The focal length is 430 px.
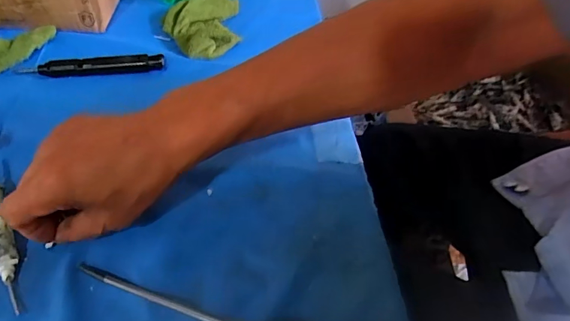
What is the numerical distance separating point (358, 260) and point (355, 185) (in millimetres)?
72

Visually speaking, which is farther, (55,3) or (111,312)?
(55,3)

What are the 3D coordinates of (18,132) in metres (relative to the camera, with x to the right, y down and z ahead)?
(-0.270, -0.028, 0.400)

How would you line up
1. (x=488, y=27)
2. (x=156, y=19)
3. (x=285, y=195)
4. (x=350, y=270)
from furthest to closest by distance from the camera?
(x=156, y=19) > (x=285, y=195) > (x=350, y=270) > (x=488, y=27)

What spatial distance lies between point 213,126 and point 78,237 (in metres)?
0.138

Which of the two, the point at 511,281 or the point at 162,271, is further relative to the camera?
the point at 511,281

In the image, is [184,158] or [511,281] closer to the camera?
[184,158]

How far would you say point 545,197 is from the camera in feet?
1.625

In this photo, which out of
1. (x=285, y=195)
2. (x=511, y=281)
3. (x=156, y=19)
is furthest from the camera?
(x=156, y=19)

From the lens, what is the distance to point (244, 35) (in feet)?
1.660

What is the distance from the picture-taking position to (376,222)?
36.1 centimetres

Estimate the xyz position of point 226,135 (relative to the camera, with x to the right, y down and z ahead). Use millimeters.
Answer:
(-41, -17, 291)

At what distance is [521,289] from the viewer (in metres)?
0.424

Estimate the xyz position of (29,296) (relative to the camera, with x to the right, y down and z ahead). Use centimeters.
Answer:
(-19.0, 10.1, 29.3)

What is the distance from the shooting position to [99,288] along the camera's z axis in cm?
29.8

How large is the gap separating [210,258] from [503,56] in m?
0.247

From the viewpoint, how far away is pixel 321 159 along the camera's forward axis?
0.394 meters

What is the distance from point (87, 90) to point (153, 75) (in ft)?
0.245

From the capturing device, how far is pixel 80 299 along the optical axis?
11.47 inches

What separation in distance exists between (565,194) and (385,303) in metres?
0.287

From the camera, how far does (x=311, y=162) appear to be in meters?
0.391

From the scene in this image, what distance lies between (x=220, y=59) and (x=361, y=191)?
22.3 cm

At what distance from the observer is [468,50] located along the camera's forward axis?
11.63 inches
